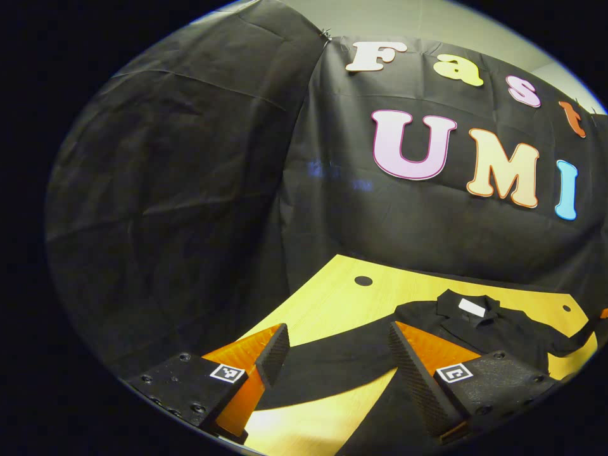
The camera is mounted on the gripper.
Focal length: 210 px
At what distance from the camera does the small white neck label located at column 472, row 308 appear? I need it in millimetres. -> 339 mm
How far is pixel column 337, row 236 located from the small white neck label located at column 472, row 308? I need it in millimetres. -> 585 mm
please estimate depth for pixel column 350, row 78
I need it in millimetres. -> 640 mm
What's the depth of pixel column 322, row 281 in this frame? I need it in millimetres. -> 511 mm
What is the range offset of pixel column 337, row 236 behind pixel column 419, row 172? I need it in millimetres. -> 224 mm
What's the distance from my viewpoint to pixel column 399, row 178? I need it in millimetres. -> 627 mm
How far away does pixel column 499, row 190 sit from the point where this was shot? I need it in millimetres. -> 436 mm
Camera-to-pixel column 234, row 295 range? I need it in millimetres. -> 668 mm
